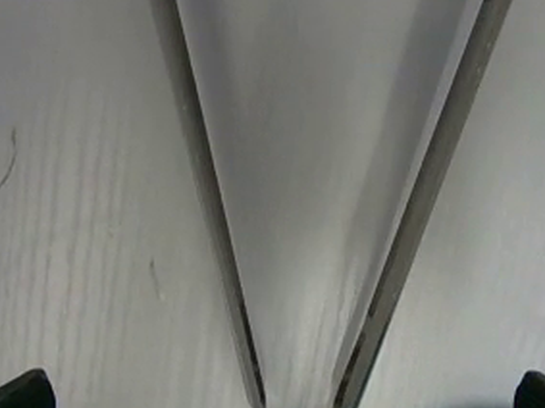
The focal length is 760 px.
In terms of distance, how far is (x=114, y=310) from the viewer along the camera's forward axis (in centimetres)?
23.4

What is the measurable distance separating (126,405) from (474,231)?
0.123m

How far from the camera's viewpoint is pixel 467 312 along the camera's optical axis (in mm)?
232

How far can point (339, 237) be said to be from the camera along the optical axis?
22.7 cm

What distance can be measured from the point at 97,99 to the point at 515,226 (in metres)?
0.128

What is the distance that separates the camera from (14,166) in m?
0.226

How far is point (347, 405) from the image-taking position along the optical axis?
23.9cm

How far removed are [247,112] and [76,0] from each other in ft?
0.180

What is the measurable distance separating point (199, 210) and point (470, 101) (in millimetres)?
85

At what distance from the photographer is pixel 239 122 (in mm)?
221

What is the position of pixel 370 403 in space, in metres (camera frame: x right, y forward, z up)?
(0.032, 0.239, -0.065)

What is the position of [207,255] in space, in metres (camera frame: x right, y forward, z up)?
(-0.020, 0.230, -0.016)

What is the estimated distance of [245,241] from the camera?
228mm

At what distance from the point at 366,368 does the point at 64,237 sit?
0.102m

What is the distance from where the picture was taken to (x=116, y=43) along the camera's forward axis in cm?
21.8

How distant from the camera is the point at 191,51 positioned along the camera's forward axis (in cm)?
21.7

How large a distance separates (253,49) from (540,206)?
0.096 m

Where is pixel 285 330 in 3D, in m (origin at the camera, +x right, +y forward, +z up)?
(0.004, 0.234, -0.040)
